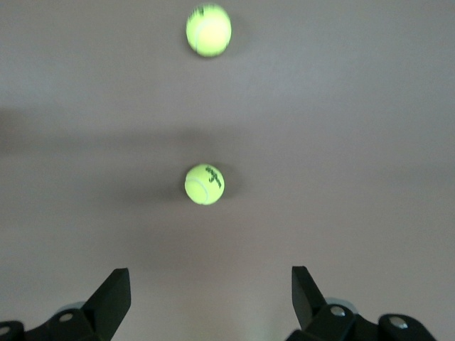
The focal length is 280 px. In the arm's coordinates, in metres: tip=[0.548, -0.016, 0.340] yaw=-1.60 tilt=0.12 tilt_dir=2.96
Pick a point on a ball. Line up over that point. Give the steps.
Ball: pixel (209, 31)
Going straight down, the gripper lands at: (224, 160)
Gap right in the picture ≈ -0.018 m
Gap up in the picture ≈ 0.201 m
Picture right, in the arm's axes = (cos(yaw), sin(yaw)) = (cos(-1.60), sin(-1.60)) = (-0.029, -1.000)
Picture up, in the arm's axes = (-sin(yaw), cos(yaw)) = (1.000, -0.029)
Move = gap right · picture right + gap up · picture up = -0.018 · (-0.029, -1.000) + 0.201 · (1.000, -0.029) = (0.202, 0.012) m
Goal = tip + move = (0.548, -0.016) + (0.202, 0.012) = (0.750, -0.004) m
Length of the move = √(0.202² + 0.012²) = 0.202 m
Lined up before the move (within 0.02 m)? 0.202 ≥ 0.02, so no
